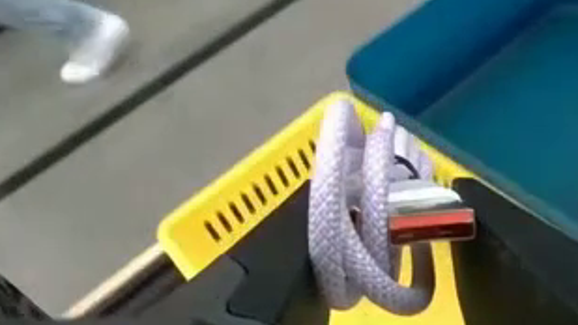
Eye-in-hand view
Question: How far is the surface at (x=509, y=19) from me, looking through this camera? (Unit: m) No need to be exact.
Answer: 0.4 m.

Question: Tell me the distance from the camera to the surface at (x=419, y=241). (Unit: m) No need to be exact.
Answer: 0.1 m.

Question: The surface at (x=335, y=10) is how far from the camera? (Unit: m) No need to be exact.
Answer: 1.9 m.

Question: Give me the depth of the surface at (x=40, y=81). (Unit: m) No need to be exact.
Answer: 2.1 m.

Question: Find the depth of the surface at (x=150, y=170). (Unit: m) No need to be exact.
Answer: 1.7 m.

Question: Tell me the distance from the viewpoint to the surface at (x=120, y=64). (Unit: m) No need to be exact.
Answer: 2.0 m.

